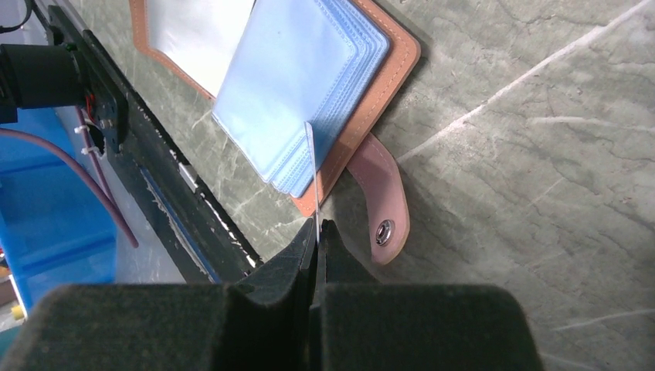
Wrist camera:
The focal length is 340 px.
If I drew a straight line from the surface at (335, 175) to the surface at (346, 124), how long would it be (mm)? 26
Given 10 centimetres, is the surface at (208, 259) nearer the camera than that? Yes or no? No.
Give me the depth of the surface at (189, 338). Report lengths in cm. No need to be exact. 3
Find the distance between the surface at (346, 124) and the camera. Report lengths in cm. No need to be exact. 14
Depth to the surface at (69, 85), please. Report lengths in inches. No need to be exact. 14
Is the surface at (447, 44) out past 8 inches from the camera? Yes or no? No.
